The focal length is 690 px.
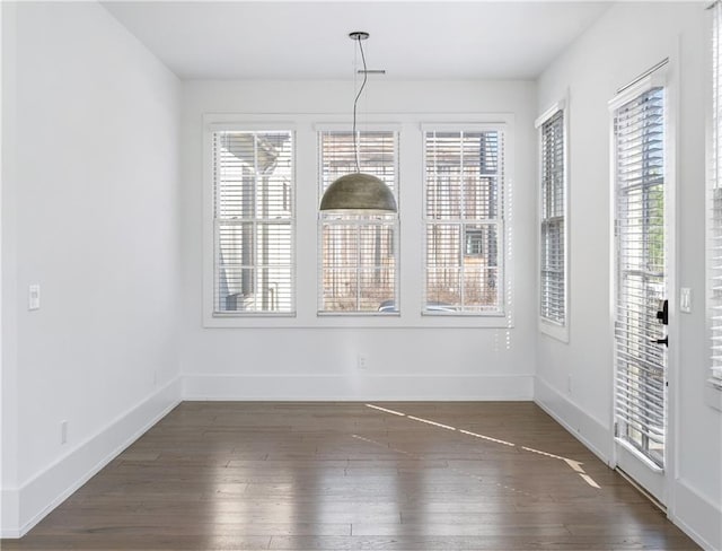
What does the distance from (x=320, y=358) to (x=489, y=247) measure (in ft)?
6.44

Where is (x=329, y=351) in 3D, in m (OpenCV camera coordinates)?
(-0.30, 0.74, 6.76)

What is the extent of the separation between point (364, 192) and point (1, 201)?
2.21m

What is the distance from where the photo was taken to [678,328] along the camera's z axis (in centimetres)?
363

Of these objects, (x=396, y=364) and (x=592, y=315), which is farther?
(x=396, y=364)

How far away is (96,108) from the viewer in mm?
4559

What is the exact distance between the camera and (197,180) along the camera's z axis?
266 inches

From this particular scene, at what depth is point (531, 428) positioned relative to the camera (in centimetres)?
563

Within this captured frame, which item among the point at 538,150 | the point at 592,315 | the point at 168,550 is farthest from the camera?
the point at 538,150

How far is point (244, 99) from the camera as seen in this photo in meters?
6.74

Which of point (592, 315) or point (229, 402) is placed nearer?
point (592, 315)

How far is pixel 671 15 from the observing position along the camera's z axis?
3.73 meters

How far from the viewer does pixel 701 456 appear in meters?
3.40

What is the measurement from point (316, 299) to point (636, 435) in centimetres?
335

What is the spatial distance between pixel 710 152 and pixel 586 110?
78.4 inches

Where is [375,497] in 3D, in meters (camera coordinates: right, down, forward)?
(0.08, 1.28, 4.01)

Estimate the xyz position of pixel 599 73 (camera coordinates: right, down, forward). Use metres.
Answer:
(1.68, -1.42, 4.89)

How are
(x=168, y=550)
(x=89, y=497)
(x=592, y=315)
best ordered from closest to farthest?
(x=168, y=550), (x=89, y=497), (x=592, y=315)

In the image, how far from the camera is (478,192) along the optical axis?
22.3 feet

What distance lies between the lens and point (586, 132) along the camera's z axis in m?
5.18

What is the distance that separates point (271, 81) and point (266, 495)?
4.15 meters

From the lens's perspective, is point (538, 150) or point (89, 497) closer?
point (89, 497)

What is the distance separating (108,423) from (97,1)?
2.80m
